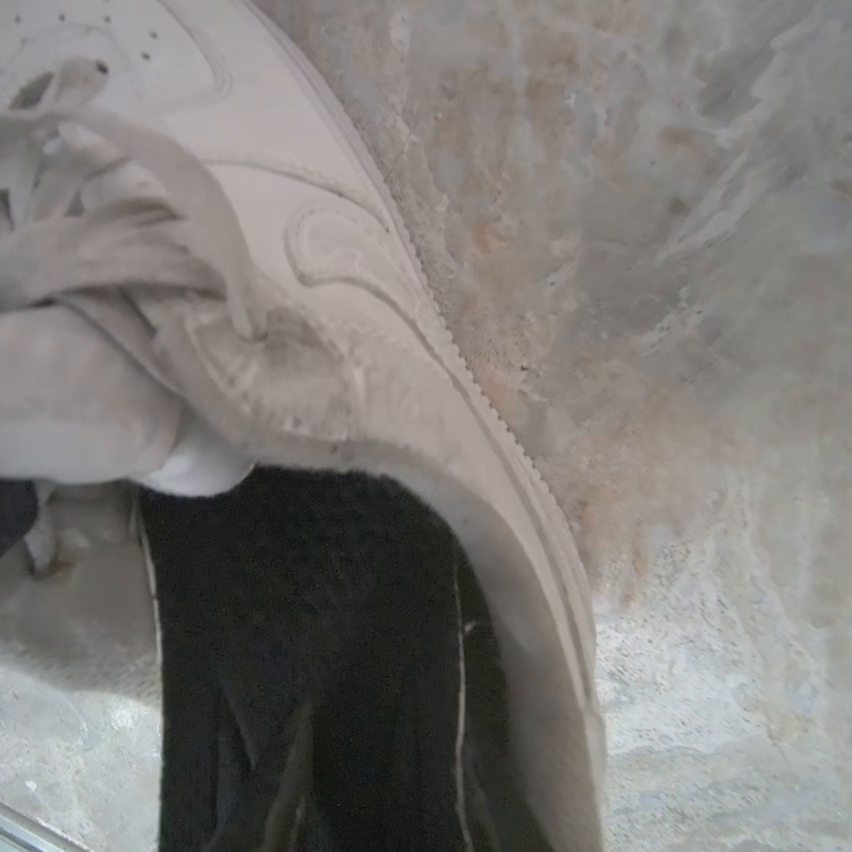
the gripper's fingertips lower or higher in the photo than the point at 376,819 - higher
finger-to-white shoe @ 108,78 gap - 5.6 inches
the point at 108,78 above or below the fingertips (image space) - above
